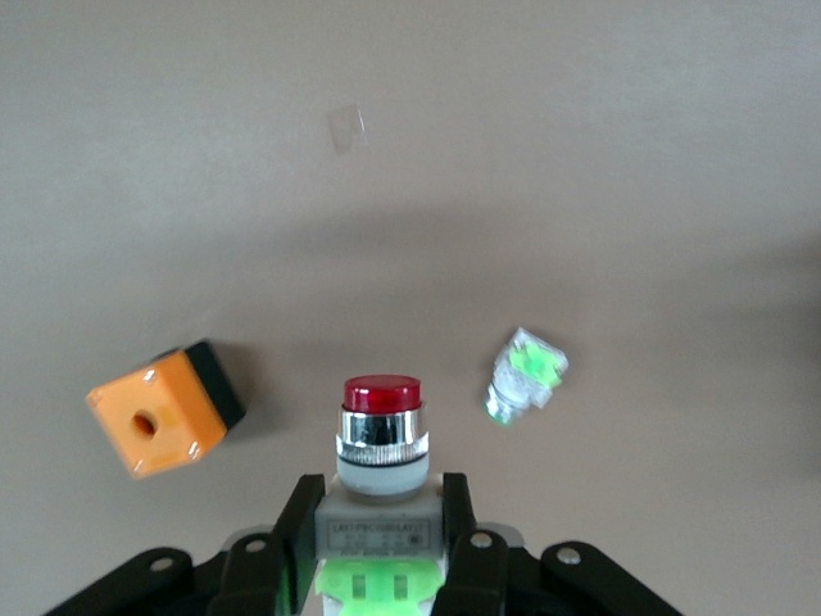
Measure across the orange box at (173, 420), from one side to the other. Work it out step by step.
Real size: about 8.1 cm
Opposite edges: (145, 364), (193, 461)
Apparent size = sqrt((193 - 145)^2 + (461 - 364)^2) = 108 px
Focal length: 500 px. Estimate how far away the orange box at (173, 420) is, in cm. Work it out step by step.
Distance = focal length * real size / apparent size = 500 * 8.1 / 108 = 37.5 cm
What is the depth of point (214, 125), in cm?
35.5
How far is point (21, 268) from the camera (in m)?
0.433
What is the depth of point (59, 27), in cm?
35.7
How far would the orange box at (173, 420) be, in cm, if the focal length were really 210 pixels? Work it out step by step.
Distance = focal length * real size / apparent size = 210 * 8.1 / 108 = 15.8 cm
